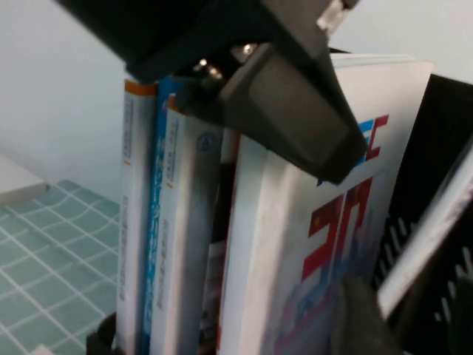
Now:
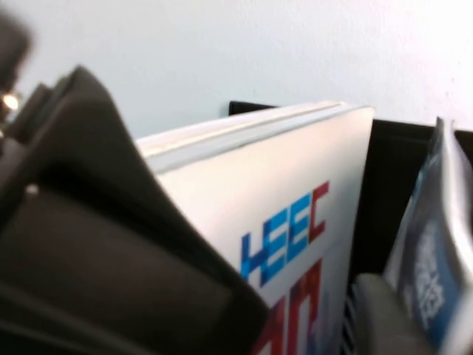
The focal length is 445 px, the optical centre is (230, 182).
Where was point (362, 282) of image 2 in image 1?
on the gripper
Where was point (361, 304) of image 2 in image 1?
on the gripper
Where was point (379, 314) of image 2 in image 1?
on the gripper
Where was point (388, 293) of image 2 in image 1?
on the gripper
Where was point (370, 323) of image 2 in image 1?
on the gripper
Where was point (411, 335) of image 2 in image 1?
on the gripper
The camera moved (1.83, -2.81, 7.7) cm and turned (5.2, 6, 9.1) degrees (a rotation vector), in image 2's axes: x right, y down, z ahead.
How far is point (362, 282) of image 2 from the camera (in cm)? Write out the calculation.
In image 1: it moves with the camera, so can't triangulate
Estimated depth: about 10.8 cm
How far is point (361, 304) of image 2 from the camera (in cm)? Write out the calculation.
In image 1: it moves with the camera, so can't triangulate
Estimated depth: about 9.7 cm
